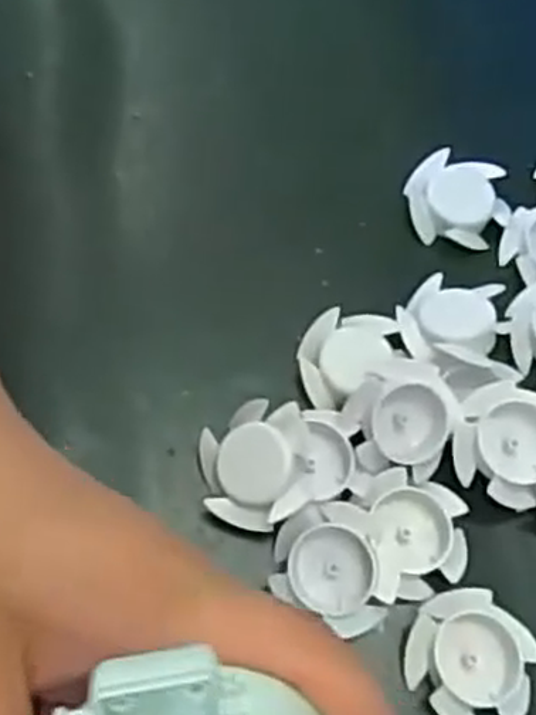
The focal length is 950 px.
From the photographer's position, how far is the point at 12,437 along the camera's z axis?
0.726 feet

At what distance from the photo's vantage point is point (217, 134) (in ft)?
1.296

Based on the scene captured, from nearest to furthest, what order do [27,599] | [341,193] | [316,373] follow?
[27,599], [316,373], [341,193]

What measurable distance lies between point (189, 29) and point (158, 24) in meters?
0.014

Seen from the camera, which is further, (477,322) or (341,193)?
(341,193)

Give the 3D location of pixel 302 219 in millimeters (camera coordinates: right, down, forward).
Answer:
(14, -56, 383)

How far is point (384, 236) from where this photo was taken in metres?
0.379

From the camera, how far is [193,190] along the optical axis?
0.385 metres

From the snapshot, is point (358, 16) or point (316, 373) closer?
point (316, 373)

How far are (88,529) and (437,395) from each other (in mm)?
167

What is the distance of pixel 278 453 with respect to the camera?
32.0 cm

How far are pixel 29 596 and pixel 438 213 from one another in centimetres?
24.4

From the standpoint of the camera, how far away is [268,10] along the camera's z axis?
1.378 ft

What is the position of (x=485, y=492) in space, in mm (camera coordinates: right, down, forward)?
(72, 44, 328)

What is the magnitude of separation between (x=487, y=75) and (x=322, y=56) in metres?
0.076

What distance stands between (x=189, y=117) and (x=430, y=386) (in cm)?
15.7

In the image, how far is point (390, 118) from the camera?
1.334 feet

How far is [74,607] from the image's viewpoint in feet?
0.614

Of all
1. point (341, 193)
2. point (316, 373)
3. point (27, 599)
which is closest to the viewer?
point (27, 599)

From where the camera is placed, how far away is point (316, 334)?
35.3cm

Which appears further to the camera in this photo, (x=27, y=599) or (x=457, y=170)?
(x=457, y=170)

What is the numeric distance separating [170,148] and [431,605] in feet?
0.665

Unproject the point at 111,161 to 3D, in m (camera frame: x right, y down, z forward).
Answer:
(-0.065, -0.081, 0.383)
